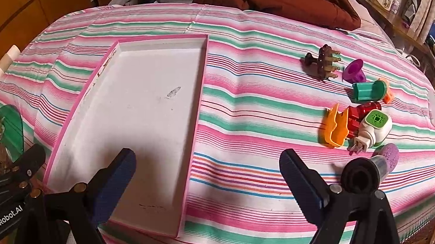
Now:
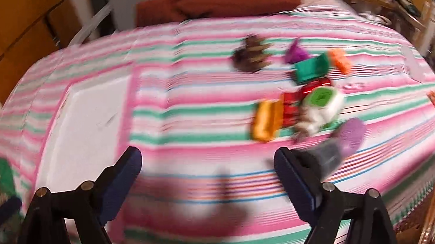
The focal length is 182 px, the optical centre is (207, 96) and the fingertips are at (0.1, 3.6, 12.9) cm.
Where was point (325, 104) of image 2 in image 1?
[379, 125]
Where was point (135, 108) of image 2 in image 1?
[205, 85]
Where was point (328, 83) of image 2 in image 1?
[379, 108]
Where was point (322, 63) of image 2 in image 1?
[377, 89]
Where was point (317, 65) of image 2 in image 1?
[373, 90]
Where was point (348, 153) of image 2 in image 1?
[388, 171]
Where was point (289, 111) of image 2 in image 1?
[353, 124]
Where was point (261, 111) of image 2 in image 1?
[330, 118]
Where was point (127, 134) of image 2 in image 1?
[198, 112]
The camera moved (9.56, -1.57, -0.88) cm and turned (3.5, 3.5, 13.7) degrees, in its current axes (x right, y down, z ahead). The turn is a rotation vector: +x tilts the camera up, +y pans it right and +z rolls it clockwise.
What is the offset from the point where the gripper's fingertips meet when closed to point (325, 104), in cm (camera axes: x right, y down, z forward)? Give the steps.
Match in image 1: (379, 125)
Lens distortion: too large to triangulate
Depth by eye ≈ 19.4 cm
Right of the camera ≈ 14.8 cm
Down from the camera ≈ 0.9 cm
Offset = (right, down, depth) - fingertips = (14.8, 0.9, 19.4) - (0.1, 3.6, 12.9) = (14.7, -2.7, 6.5) cm
Would the fingertips close on that exact spot? no
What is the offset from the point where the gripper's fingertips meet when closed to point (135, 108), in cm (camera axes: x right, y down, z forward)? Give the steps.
Match in image 1: (205, 85)
Lens distortion: too large to triangulate
Depth by eye ≈ 28.1 cm
Right of the camera ≈ -11.8 cm
Down from the camera ≈ 1.9 cm
Offset = (right, down, depth) - fingertips = (-11.8, 1.9, 28.1) - (0.1, 3.6, 12.9) = (-11.9, -1.7, 15.2) cm
Would the fingertips close on that exact spot? no
